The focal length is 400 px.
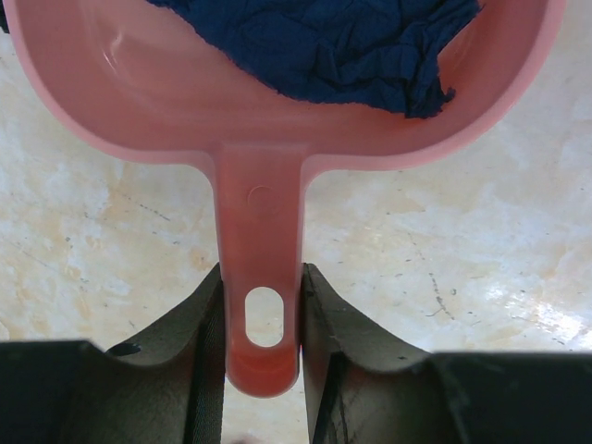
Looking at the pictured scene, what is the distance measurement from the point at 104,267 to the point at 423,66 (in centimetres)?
18.1

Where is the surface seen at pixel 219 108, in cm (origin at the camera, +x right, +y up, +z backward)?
(-2.6, 3.8, -13.3)

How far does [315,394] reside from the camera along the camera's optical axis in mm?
90

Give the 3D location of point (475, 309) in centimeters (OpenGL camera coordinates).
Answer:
(8.6, -4.2, -19.9)

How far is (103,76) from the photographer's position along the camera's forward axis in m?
0.127

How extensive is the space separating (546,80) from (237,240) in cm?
11.8

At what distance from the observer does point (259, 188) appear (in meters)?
0.112

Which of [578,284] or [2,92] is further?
[578,284]

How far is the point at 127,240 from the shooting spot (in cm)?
19.7

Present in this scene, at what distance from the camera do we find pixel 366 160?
0.360 feet

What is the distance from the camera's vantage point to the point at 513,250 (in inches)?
7.03

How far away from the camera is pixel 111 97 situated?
12.6 cm

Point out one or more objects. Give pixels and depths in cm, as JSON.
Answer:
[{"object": "pink plastic dustpan", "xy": [257, 212], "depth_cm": 11.4}]

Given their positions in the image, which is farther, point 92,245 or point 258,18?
point 92,245

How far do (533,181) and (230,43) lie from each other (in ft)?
0.410

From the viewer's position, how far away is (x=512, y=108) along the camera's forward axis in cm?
14.7

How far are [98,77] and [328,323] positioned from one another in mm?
106

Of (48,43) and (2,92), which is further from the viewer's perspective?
(2,92)
